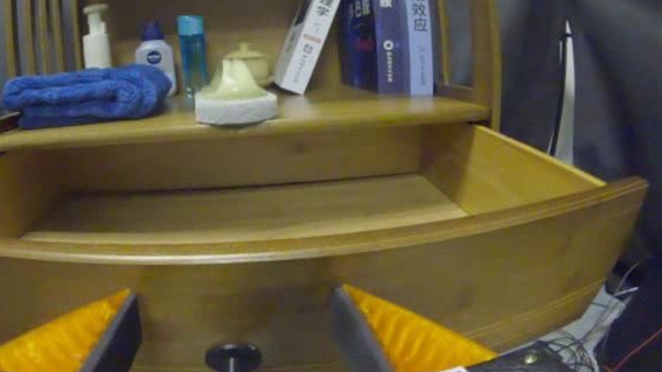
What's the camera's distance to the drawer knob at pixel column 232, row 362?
14.3 cm.
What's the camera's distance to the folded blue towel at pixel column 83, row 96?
31.5 cm.
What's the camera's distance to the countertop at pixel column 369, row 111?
37.2 cm.
